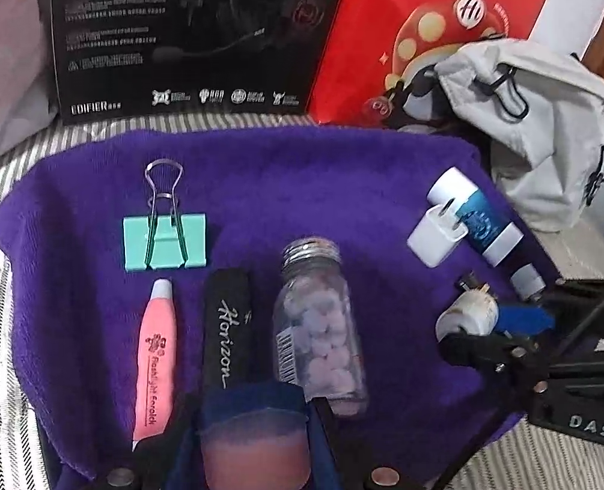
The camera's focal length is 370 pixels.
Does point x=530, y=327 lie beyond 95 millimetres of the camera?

Yes

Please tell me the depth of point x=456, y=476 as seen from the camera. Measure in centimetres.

Approximately 15.3 centimetres.

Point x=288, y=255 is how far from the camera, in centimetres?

17.6 centimetres or so.

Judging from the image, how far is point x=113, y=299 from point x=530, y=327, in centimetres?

22.8 centimetres

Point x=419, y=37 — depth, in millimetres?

Point x=419, y=37 sits about 271 millimetres away.

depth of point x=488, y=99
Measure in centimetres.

Somewhere near 26.8 centimetres.

